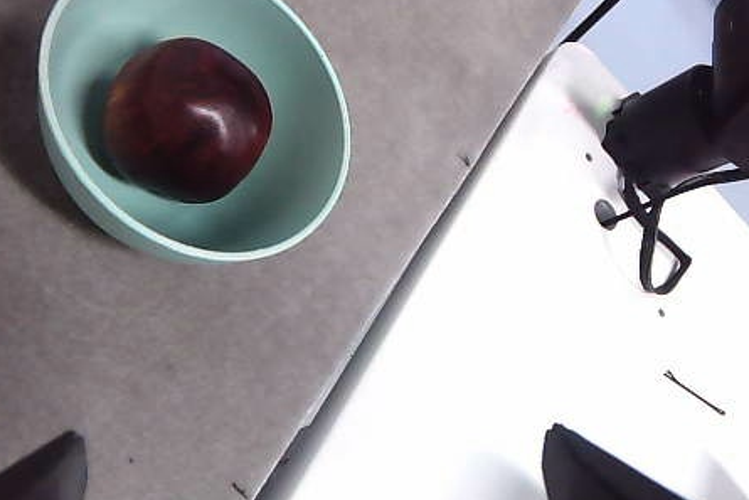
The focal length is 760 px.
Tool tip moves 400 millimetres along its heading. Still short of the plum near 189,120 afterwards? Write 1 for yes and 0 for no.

0

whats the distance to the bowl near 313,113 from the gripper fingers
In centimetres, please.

roughly 21.5 centimetres

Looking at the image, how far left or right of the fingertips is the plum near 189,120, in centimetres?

left: 4.6 centimetres

